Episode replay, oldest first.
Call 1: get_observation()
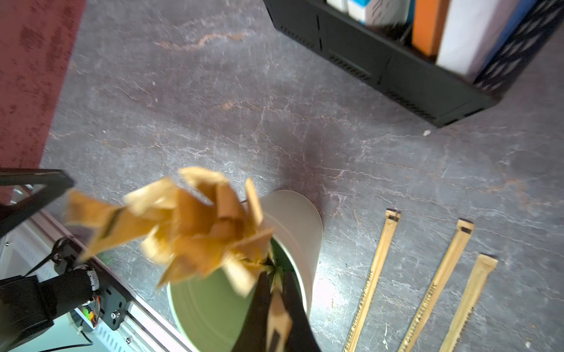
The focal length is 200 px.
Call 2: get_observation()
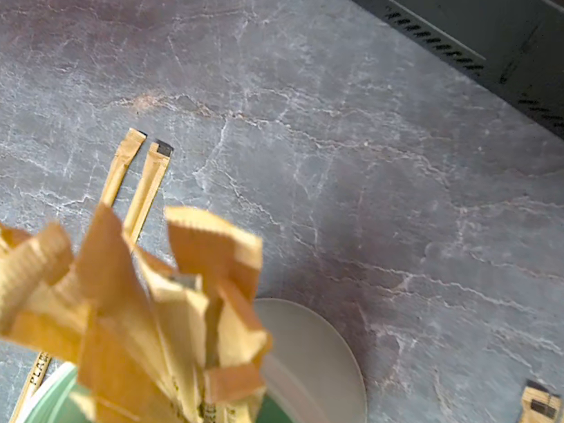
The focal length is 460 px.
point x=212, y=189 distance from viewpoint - 29.3 centimetres
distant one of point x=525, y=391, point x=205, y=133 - point x=205, y=133
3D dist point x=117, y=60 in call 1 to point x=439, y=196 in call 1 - 56.5 centimetres
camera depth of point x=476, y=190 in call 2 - 26.7 centimetres
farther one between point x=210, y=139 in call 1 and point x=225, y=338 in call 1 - point x=210, y=139 in call 1
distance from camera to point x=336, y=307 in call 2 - 27.2 centimetres
